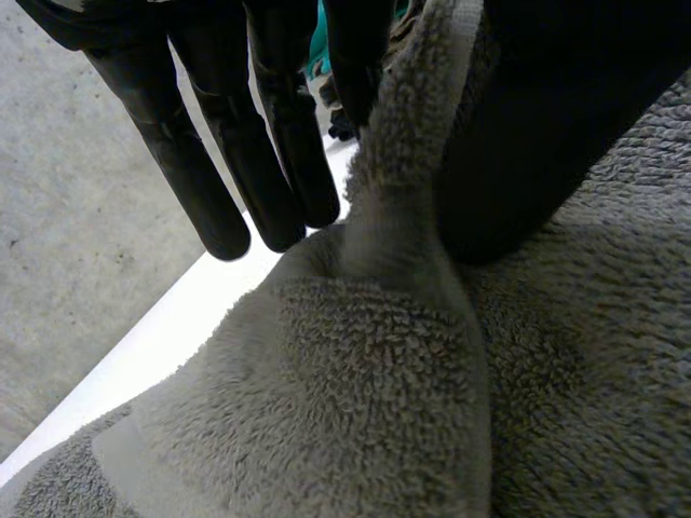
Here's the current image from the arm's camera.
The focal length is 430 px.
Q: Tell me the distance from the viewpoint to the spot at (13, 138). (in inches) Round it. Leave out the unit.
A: 20
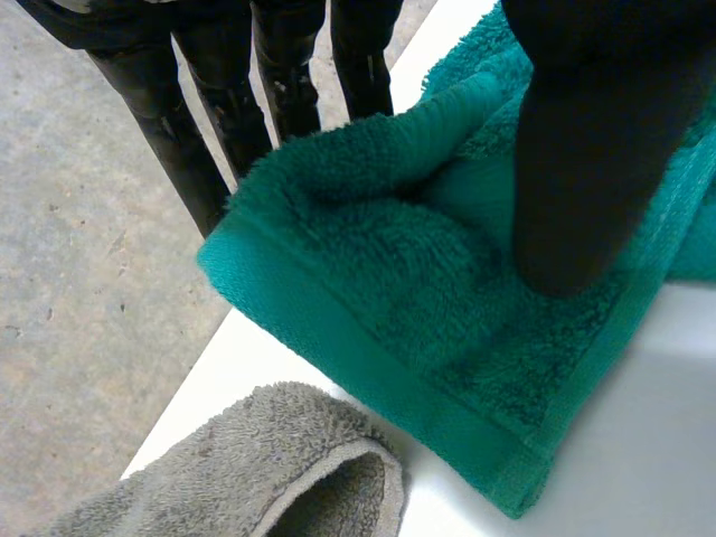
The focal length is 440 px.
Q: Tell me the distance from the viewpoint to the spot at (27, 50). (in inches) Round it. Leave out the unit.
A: 17
